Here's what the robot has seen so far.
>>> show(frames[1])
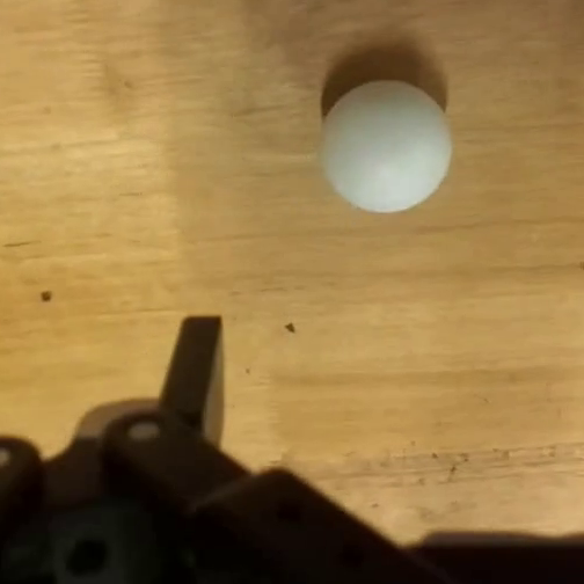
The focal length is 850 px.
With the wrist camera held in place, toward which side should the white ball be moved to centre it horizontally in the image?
left

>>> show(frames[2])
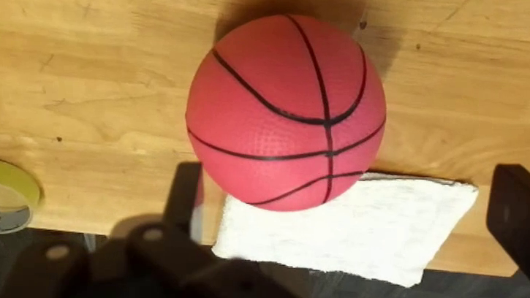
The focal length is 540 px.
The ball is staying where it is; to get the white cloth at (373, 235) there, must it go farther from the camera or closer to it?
closer

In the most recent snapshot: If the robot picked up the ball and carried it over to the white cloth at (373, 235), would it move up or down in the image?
down

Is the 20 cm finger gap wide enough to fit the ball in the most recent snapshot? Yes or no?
yes

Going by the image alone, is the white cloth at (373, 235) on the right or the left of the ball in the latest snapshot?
right

